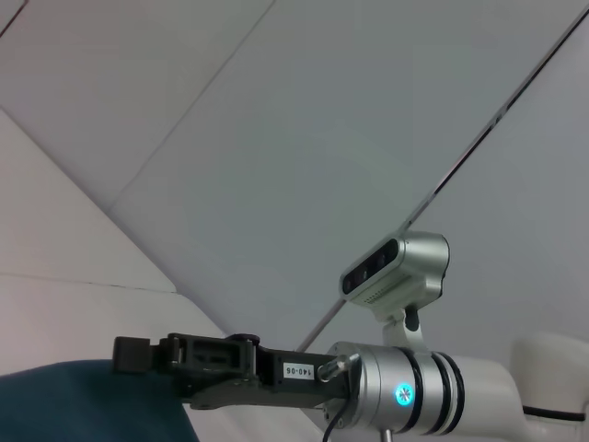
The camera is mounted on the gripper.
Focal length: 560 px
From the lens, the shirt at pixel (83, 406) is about 37 cm away.
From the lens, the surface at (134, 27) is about 91 cm away.
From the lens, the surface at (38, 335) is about 45 cm away.
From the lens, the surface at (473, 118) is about 73 cm away.
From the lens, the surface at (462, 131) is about 74 cm away.
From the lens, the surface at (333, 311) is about 76 cm away.
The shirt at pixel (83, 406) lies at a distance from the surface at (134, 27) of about 71 cm.
